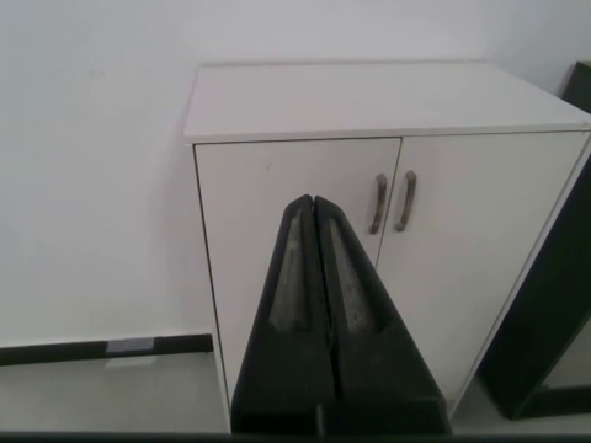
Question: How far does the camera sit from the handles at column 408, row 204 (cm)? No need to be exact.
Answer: The camera is 56cm from the handles at column 408, row 204.

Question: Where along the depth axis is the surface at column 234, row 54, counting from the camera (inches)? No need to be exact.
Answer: That's 27in.

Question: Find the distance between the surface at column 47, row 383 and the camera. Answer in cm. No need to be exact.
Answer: Roughly 99cm.

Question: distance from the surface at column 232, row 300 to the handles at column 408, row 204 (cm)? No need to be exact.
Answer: Estimated: 31cm.

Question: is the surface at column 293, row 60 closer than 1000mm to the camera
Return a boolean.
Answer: true

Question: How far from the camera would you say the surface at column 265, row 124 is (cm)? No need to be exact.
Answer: Approximately 49cm.

